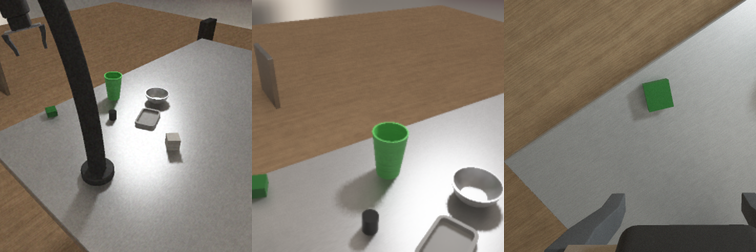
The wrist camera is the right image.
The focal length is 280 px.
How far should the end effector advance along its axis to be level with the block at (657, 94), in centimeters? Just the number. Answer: 21.7
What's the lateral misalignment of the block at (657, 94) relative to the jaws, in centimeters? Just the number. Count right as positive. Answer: -2.7
